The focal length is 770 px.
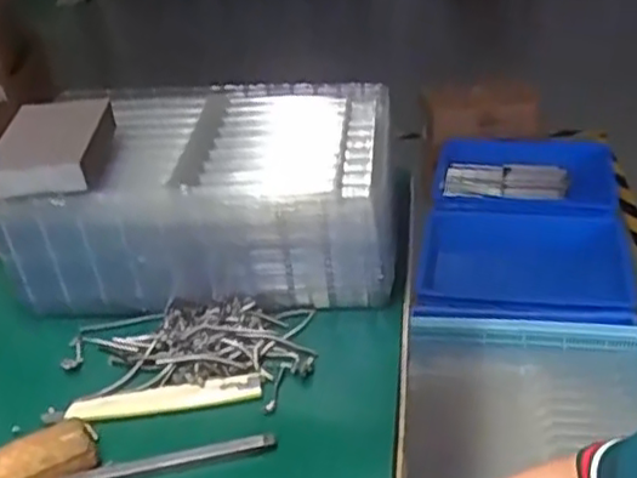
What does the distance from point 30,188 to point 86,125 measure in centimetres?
5.6

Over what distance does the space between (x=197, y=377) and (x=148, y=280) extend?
91 mm

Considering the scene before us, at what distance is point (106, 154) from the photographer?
555 mm

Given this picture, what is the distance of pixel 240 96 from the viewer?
62.2 cm

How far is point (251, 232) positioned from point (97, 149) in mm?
125

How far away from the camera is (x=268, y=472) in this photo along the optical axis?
0.45m

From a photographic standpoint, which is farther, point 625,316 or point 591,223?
point 591,223

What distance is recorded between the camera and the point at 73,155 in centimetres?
51.4

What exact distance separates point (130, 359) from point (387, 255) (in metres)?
0.19

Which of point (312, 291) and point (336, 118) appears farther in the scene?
point (336, 118)

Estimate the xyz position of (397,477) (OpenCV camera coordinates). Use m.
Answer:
(0.043, 0.131, 0.424)

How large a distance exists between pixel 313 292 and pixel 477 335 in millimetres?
418

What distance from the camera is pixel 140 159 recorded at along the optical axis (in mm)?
557

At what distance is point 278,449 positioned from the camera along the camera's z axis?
0.45m

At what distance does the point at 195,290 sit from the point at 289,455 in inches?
5.97

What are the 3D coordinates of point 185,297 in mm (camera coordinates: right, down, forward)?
(-96, 42, 559)

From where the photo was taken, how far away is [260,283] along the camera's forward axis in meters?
0.55

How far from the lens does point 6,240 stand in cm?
53.8

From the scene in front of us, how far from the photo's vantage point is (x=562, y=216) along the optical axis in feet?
5.18

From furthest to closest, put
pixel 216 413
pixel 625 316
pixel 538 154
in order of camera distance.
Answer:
pixel 538 154, pixel 625 316, pixel 216 413

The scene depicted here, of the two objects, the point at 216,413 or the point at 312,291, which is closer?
the point at 216,413

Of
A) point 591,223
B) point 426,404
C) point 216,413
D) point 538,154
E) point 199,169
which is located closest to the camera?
point 216,413

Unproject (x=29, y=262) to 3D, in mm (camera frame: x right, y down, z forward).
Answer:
(-203, 17, 548)
